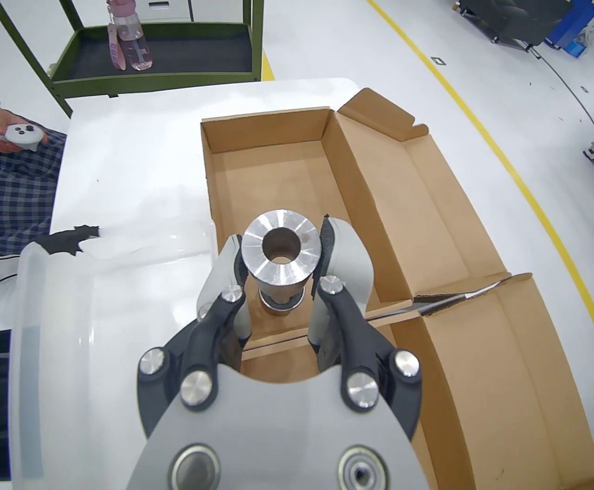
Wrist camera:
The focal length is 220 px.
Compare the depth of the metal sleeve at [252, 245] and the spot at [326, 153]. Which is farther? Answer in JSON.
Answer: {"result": "spot at [326, 153]"}
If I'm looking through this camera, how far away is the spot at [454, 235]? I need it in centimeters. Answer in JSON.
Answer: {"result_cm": 39.2}
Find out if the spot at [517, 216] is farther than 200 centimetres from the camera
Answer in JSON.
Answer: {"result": false}
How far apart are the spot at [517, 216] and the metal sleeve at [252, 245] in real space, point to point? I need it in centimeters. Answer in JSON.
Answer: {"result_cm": 174.1}
